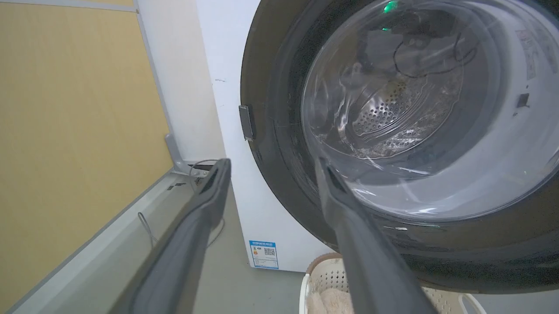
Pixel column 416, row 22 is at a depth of 299 mm.
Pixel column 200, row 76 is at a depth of 913 mm.
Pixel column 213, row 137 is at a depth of 1043 mm.
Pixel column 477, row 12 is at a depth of 271 mm.
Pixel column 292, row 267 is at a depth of 567 mm.
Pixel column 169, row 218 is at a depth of 852 mm.
